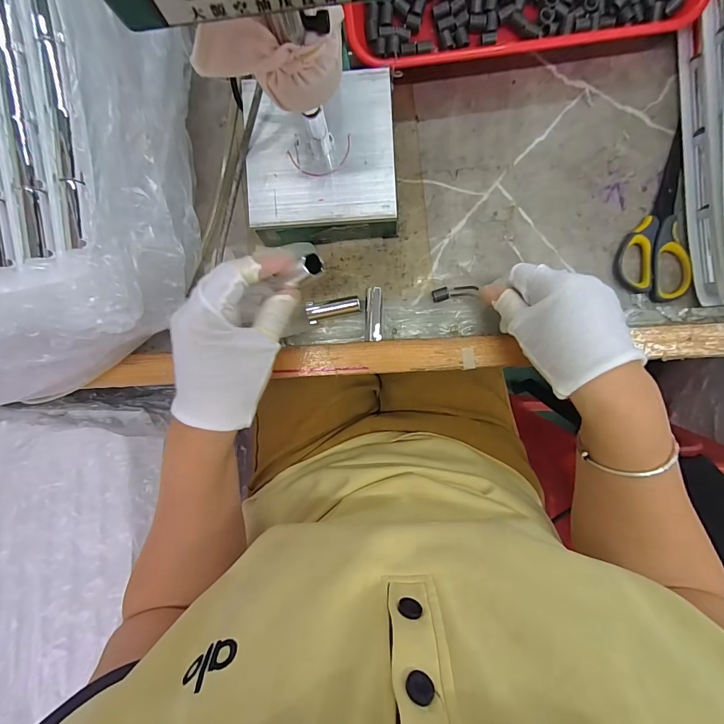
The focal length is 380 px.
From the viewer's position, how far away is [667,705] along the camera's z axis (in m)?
0.15

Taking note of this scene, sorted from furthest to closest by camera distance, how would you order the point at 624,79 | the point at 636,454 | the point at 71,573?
the point at 71,573 > the point at 624,79 > the point at 636,454

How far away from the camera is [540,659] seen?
173 millimetres

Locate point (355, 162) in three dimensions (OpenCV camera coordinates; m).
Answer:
(-0.005, -0.161, 0.307)

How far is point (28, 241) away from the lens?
0.861ft

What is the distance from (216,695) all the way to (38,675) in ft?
1.37

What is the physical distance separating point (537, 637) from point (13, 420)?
0.52m

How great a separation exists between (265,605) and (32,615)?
1.289ft

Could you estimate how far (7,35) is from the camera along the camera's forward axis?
26.1 cm

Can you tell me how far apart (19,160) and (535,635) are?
1.398 ft

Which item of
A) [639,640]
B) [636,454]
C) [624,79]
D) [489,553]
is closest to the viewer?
[639,640]

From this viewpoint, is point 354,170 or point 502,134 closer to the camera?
point 354,170

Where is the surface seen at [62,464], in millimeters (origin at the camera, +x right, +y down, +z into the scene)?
(-316, 108, 401)

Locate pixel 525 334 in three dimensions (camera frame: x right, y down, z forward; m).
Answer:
(0.122, -0.020, 0.284)

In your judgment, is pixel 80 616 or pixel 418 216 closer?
pixel 418 216

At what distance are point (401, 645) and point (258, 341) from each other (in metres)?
0.19

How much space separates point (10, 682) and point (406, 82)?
29.20 inches

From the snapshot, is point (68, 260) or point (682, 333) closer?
point (68, 260)

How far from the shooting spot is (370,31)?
13.16 inches

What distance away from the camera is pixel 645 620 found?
187 mm

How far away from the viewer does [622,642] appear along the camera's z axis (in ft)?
0.57

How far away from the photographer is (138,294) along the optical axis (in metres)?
0.25

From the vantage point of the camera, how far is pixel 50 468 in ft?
1.32
